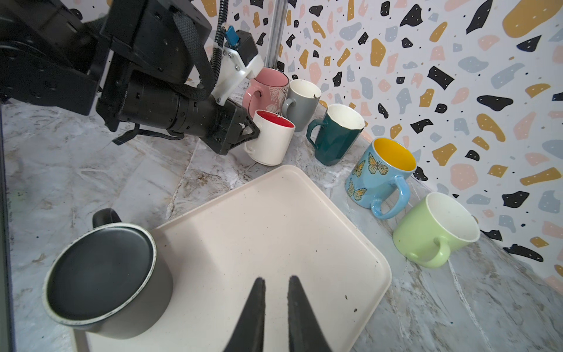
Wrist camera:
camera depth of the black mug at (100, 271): 6.8 inches
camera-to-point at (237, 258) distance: 11.6 inches
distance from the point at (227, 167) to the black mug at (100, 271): 10.0 inches
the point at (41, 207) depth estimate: 11.1 inches
